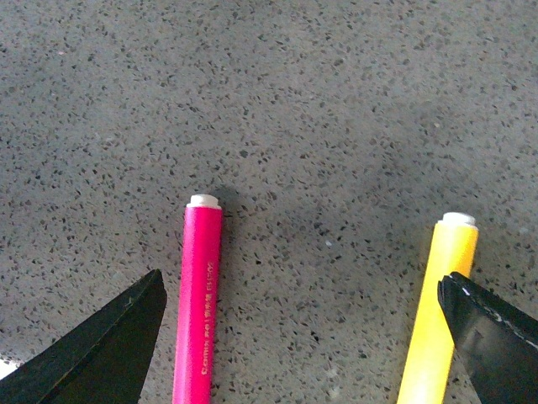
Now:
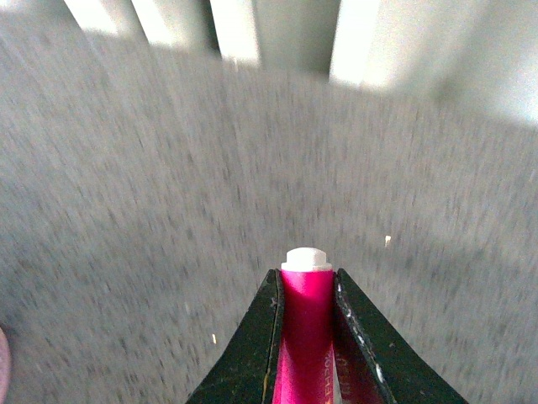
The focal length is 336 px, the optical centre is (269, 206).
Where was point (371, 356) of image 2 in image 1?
on the gripper
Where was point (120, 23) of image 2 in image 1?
out of view
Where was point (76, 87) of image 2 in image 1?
out of view
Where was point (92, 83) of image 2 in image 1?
out of view
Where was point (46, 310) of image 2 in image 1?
out of view
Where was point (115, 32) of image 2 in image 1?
out of view
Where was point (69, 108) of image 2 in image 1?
out of view
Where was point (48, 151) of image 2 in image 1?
out of view
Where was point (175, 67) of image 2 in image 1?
out of view
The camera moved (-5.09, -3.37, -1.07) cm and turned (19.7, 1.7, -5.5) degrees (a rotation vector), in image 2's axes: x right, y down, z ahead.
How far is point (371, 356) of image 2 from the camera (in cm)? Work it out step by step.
Match in image 1: it moves with the camera, so can't triangulate
Estimated depth ≈ 6.5 cm
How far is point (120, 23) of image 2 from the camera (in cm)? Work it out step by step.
Match in image 1: out of view, so can't triangulate
Estimated depth ≈ 29.7 cm
